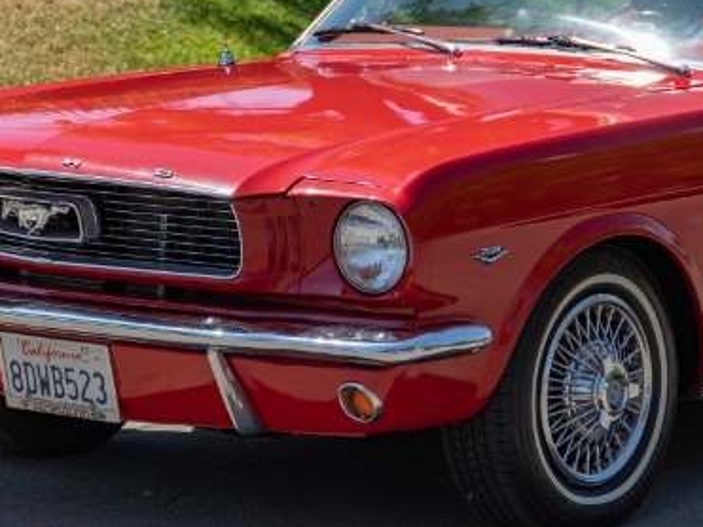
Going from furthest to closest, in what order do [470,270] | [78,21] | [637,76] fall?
[78,21] > [637,76] > [470,270]

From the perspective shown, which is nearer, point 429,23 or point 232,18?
point 429,23

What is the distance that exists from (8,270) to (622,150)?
63.6 inches

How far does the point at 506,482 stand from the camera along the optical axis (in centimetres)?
558

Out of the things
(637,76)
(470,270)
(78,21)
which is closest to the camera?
(470,270)

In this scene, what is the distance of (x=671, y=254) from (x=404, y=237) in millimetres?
948

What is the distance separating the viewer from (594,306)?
5.73m

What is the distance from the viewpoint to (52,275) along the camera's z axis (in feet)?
18.9

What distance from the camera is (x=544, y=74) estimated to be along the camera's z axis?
6380 mm

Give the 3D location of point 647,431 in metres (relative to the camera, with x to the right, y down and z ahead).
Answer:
(0.77, 0.44, 5.93)

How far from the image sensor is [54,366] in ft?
18.7

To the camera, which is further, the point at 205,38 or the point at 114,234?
the point at 205,38

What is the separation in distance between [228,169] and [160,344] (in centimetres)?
45

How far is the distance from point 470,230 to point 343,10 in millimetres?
2118

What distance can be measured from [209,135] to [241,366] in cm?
64

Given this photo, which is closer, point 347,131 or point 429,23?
point 347,131

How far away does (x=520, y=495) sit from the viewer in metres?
5.60

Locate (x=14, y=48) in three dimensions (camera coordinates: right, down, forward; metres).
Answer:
(-1.97, -1.26, 13.19)

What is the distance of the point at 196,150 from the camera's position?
18.1ft

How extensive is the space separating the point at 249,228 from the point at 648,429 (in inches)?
51.1

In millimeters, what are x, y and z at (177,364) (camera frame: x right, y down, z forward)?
(-420, 244, 5455)

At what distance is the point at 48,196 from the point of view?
5.67 m

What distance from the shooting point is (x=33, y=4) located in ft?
45.5
